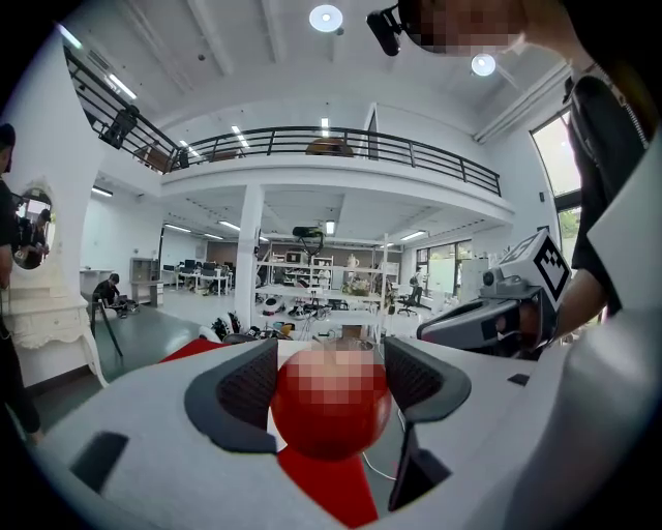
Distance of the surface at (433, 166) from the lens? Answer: 2.49m
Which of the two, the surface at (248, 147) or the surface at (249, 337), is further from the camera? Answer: the surface at (248, 147)
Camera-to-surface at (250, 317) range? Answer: 2.22m
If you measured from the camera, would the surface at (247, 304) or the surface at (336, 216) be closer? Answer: the surface at (247, 304)
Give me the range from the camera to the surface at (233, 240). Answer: 6.37m
